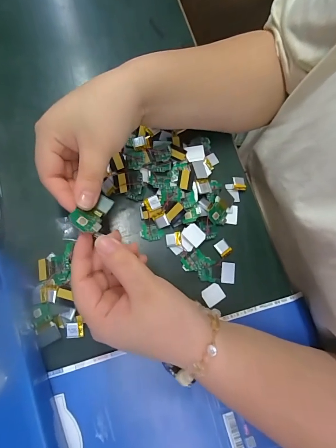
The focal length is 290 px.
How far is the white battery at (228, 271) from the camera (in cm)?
30.9
